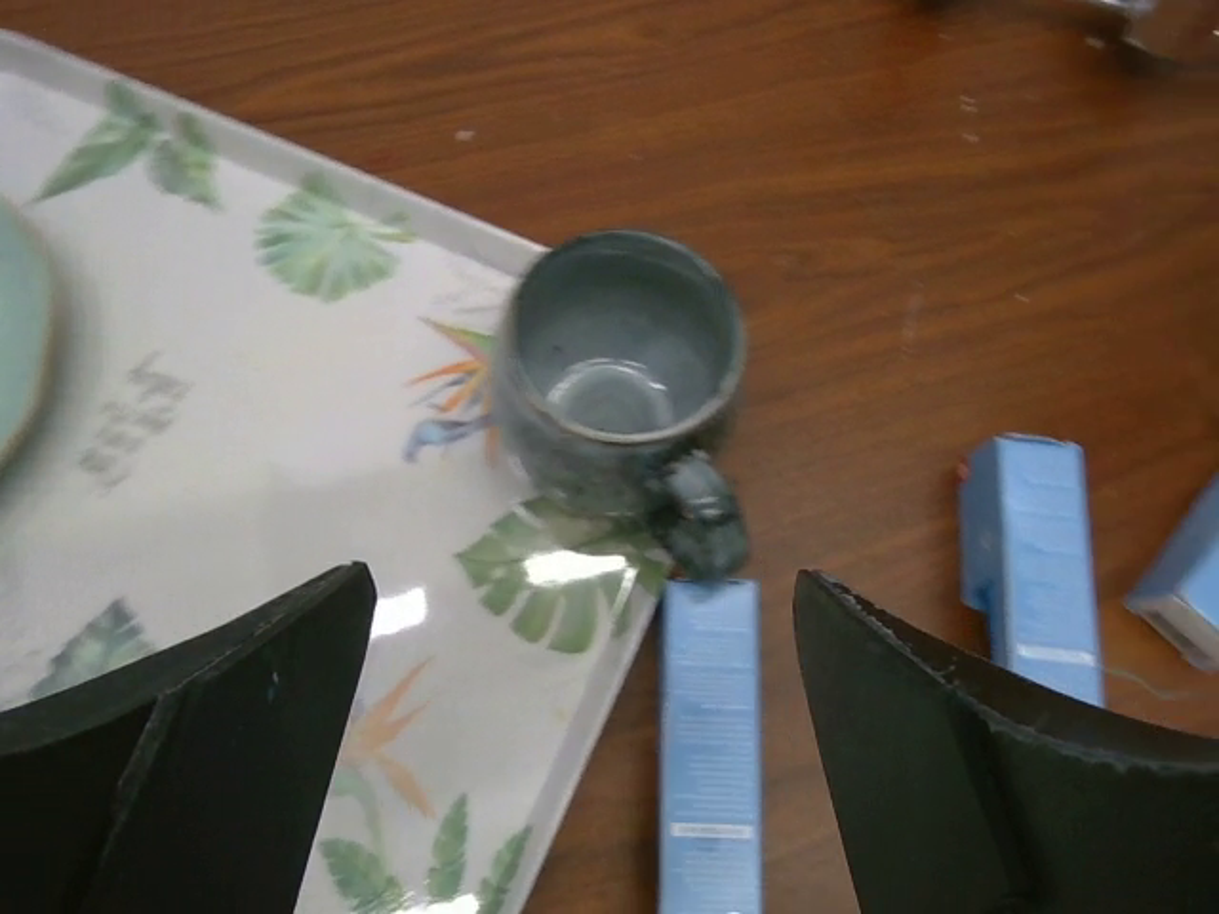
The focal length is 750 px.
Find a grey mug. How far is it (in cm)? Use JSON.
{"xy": [619, 347], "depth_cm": 31.9}
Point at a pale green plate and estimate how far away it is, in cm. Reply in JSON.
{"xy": [23, 261], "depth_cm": 31.6}
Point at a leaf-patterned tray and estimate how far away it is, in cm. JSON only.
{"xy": [263, 417], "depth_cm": 31.8}
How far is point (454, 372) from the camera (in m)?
0.329
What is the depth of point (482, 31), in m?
0.403
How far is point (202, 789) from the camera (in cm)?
8.6
